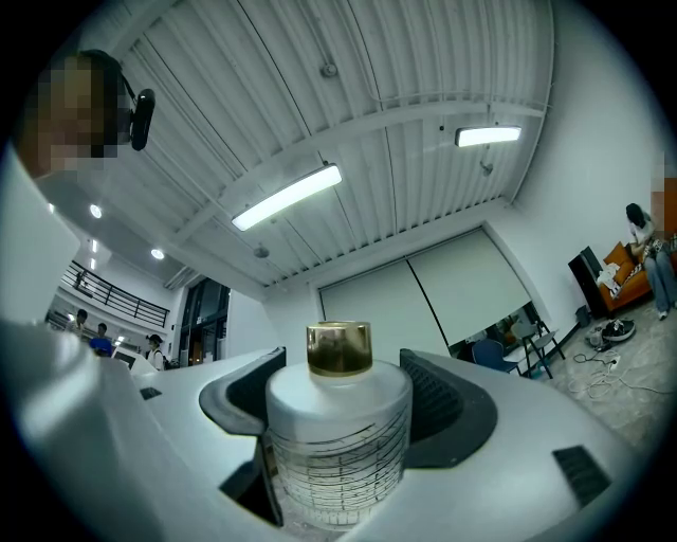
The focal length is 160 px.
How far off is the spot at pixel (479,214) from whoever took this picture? It's 2387 millimetres away.
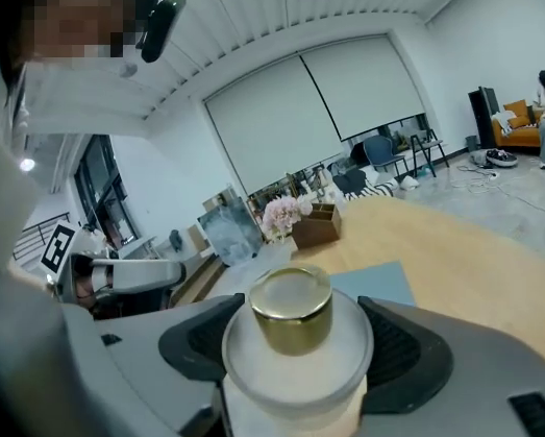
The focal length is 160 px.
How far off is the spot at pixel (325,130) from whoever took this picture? It's 2116 millimetres away.
